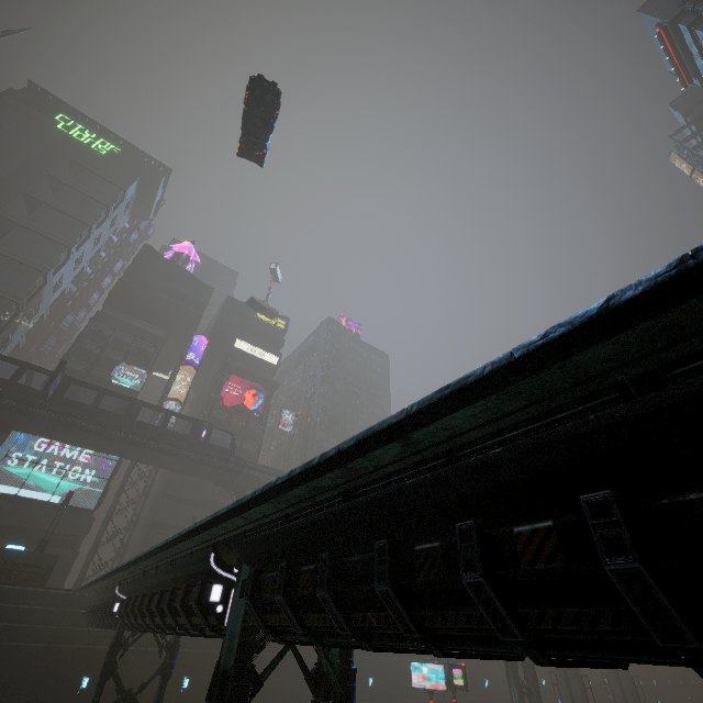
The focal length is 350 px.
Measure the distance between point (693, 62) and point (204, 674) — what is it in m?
74.8

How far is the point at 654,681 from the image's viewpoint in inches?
2474

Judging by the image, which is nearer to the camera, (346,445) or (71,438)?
(346,445)

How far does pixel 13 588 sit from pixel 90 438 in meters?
11.6

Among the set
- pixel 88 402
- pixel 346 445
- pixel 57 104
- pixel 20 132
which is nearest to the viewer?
pixel 346 445

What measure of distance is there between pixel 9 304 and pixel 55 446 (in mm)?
21937

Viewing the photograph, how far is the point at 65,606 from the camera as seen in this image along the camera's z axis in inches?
957

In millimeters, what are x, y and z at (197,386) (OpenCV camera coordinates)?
(-28512, 6392, 64938)

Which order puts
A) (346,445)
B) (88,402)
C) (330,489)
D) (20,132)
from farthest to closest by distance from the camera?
1. (20,132)
2. (88,402)
3. (330,489)
4. (346,445)

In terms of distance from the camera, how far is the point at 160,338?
165 ft

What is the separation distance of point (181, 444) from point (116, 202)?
176 feet

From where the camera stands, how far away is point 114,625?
17078 mm

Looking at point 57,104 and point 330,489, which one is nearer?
point 330,489

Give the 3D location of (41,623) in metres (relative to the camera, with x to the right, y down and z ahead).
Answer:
(-20.48, 17.95, 23.20)

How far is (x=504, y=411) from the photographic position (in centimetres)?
373

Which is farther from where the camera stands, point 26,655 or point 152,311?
point 152,311

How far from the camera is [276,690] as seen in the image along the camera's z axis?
2916 centimetres

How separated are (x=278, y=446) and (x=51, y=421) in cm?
3973

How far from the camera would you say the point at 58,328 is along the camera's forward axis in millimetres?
69062

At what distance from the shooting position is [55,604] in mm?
23938

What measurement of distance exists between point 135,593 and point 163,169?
81.3m

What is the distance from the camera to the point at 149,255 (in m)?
54.8

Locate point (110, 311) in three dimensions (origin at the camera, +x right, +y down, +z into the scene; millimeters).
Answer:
(-33054, -5496, 48188)
